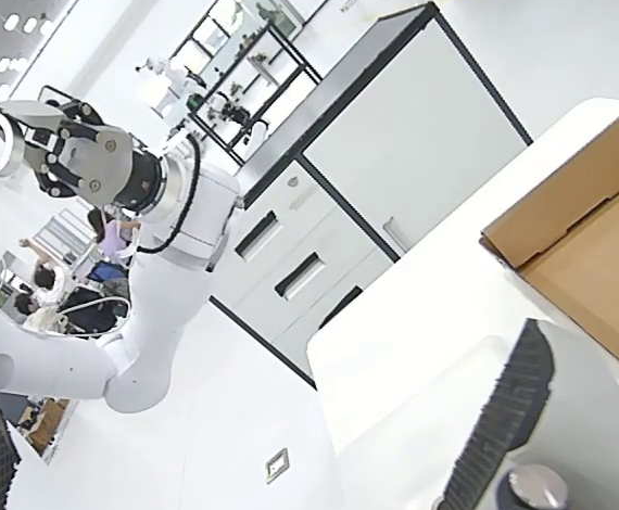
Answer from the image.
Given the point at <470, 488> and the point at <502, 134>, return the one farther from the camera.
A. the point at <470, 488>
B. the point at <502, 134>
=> B.
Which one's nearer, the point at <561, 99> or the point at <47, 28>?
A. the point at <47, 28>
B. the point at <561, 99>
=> B.
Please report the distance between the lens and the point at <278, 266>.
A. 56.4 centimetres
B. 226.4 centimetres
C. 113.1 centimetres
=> C.
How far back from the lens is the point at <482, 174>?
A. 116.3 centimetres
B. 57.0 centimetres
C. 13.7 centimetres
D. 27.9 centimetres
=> A.
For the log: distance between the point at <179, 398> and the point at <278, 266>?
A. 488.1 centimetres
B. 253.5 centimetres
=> B.
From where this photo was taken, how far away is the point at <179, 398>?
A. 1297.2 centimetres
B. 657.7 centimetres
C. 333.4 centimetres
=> C.
